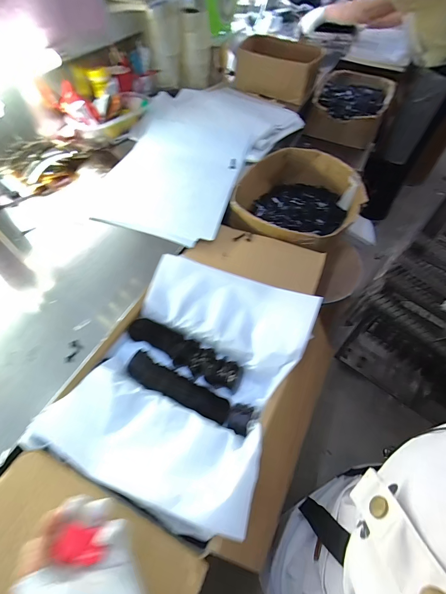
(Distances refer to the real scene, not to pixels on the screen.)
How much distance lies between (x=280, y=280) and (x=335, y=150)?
791 millimetres

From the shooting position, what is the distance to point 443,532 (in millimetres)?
176

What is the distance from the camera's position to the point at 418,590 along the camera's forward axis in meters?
0.160

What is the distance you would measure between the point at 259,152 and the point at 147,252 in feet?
1.786

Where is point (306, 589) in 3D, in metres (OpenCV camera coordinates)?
(0.110, 0.384, 0.378)

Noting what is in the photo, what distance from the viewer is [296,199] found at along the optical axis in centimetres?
89.8

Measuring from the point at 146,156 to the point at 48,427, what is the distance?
0.723m

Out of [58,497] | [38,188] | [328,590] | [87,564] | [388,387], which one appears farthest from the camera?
[388,387]

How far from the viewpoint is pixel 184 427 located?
449 mm

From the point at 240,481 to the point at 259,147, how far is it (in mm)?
892

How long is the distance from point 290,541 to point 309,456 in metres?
0.785

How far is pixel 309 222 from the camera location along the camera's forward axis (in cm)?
83.7

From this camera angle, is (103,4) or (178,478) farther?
(103,4)

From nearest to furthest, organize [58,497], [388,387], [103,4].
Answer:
[58,497]
[103,4]
[388,387]

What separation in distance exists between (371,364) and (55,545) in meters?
1.357

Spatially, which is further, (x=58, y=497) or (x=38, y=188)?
(x=38, y=188)

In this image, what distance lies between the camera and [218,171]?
0.842 metres

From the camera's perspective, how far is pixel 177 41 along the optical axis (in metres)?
1.014

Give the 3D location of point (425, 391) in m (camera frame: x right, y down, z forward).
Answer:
(0.867, 0.403, 1.234)

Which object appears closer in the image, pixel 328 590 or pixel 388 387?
pixel 328 590

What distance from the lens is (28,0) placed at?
30.51 inches

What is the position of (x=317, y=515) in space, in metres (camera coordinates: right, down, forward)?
(0.146, 0.336, 0.444)

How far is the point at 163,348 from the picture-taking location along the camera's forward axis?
552mm
